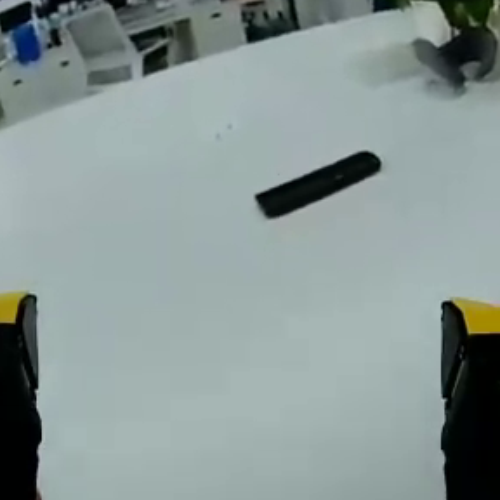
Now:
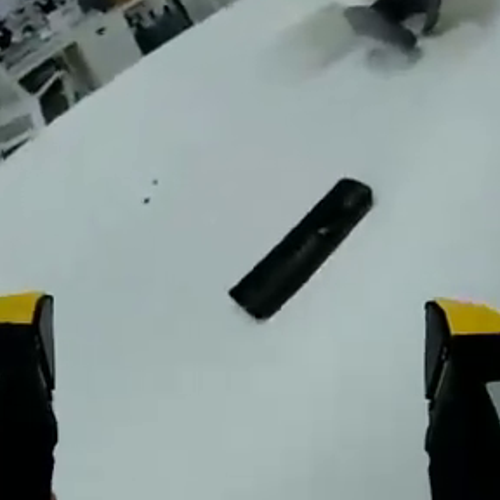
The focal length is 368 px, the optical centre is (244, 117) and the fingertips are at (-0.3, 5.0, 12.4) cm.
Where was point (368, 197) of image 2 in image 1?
[377, 166]
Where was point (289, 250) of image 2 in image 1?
[308, 180]
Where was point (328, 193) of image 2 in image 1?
[349, 156]
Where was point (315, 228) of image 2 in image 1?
[332, 173]
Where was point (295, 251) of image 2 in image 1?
[313, 181]
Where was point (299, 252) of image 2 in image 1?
[315, 183]
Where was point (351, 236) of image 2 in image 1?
[356, 186]
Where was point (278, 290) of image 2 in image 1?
[291, 202]
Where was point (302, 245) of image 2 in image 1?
[319, 180]
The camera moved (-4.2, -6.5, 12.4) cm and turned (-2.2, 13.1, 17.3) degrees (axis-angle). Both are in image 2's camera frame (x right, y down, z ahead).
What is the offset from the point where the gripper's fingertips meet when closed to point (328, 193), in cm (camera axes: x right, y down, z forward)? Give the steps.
Match in image 1: (349, 156)
Lens distortion: small
Corrected for the turn = (349, 156) rotated by (2.2, -13.1, -17.3) degrees = (268, 121)
Disparity in y = 121 − 193 = -72 px
Pixels from centre = 121 − 117 = 4 px
Depth = (focal length × move down − pixels from centre × move ahead) / disparity = (368 × (-6.5) − 4 × 12.4) / (-72) = (-2392 − 49.6) / (-72) = -2441.6 / (-72) = 33.9 cm
Right of the camera ≈ 8.1 cm
Down from the camera ≈ 7.2 cm
Offset = (right, down, depth) − fingertips = (8.1, 7.2, 33.9) − (-0.3, 5.0, 12.4) = (8.4, 2.2, 21.5) cm
Is that point where the fingertips would close? no
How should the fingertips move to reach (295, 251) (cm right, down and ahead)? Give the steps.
Match in image 1: (313, 181)
Lens distortion: small
Corrected for the turn = (313, 181) rotated by (2.2, -13.1, -17.3) degrees = (243, 155)
Disparity in y = 155 − 251 = -96 px
Pixels from centre = 155 − 117 = 38 px
Depth = (focal length × move down − pixels from centre × move ahead) / disparity = (368 × (-6.5) − 38 × 12.4) / (-96) = (-2392 − 471.2) / (-96) = -2863.2 / (-96) = 29.8 cm
Right of the camera ≈ 4.4 cm
Down from the camera ≈ 11.4 cm
Offset = (right, down, depth) − fingertips = (4.4, 11.4, 29.8) − (-0.3, 5.0, 12.4) = (4.7, 6.4, 17.4) cm
Is that point where the fingertips would close? no
